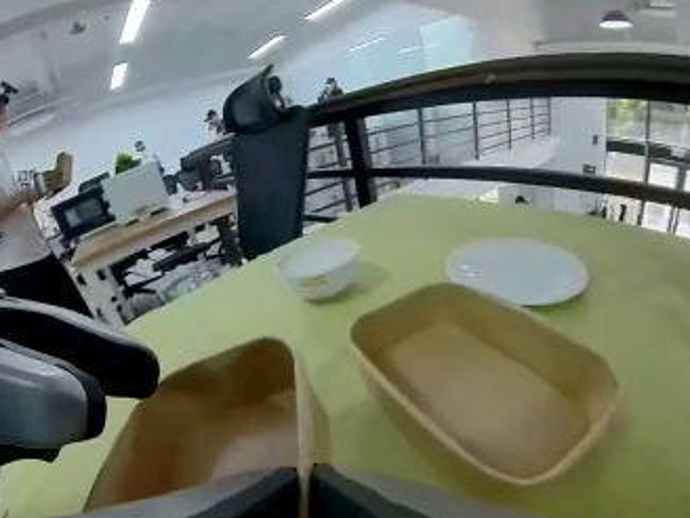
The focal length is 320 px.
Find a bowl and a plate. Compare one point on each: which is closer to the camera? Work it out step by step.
Bowl: at (320, 266), depth ~ 35.2 cm
Plate: at (518, 270), depth ~ 29.7 cm
Depths: 29.7 < 35.2
Answer: plate
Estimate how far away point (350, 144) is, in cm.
89.5
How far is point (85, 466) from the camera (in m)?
0.226
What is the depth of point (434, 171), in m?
0.742
